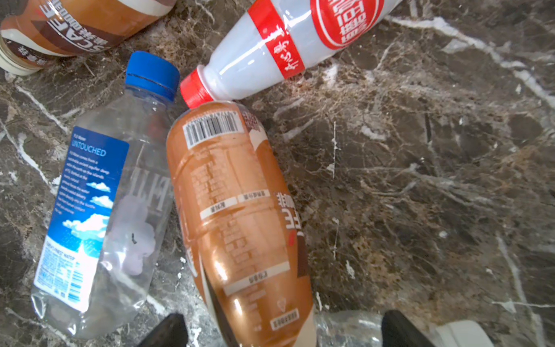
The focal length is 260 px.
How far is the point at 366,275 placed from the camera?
0.153 m

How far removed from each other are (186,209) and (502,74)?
0.617ft

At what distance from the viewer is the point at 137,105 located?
0.526ft

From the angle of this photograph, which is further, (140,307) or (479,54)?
(140,307)

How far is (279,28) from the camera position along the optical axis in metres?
0.139

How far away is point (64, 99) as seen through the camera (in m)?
0.231

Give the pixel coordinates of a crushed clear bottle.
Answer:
(350,346)

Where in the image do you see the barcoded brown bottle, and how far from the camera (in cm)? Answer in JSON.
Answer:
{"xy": [239, 210], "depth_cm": 11.1}

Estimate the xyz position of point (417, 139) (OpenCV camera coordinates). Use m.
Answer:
(0.085, -0.019, 0.155)

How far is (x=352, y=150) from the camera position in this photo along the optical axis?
164 mm

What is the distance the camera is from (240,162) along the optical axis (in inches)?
4.77

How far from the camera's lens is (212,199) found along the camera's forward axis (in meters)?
0.113

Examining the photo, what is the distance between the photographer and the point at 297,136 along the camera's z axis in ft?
0.571

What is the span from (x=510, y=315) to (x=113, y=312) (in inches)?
8.91

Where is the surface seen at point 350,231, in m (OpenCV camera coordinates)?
(0.046, 0.034, 0.159)

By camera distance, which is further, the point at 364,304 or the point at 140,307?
the point at 140,307

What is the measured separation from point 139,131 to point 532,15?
237 millimetres

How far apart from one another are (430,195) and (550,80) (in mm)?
87
